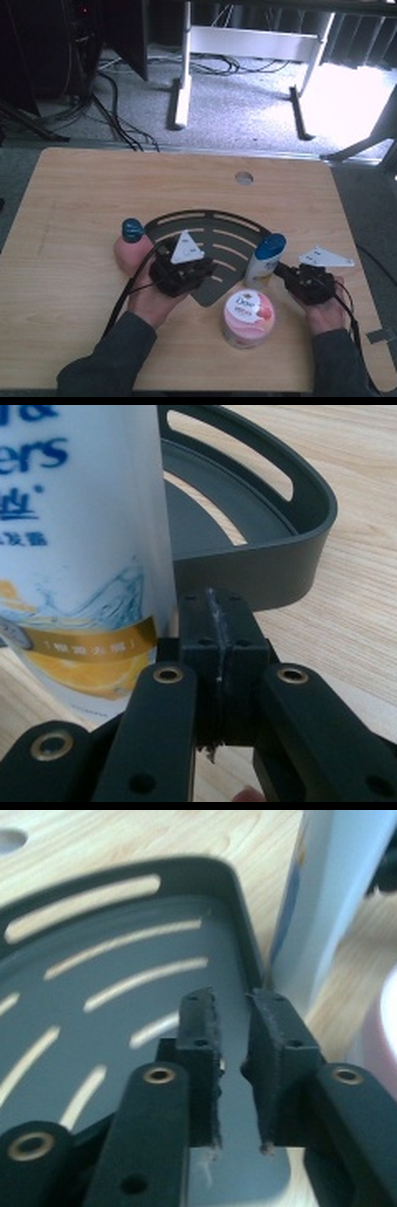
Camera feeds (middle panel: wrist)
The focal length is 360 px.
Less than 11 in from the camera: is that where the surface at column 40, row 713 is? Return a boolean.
true
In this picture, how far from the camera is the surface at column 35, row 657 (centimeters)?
It's about 9.8 cm away.
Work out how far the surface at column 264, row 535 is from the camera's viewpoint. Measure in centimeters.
19.4 cm.
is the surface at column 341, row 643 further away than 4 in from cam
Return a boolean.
true
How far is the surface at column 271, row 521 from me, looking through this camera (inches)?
Roughly 7.8 in from the viewpoint.
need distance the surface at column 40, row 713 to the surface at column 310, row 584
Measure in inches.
I get 5.1 in.
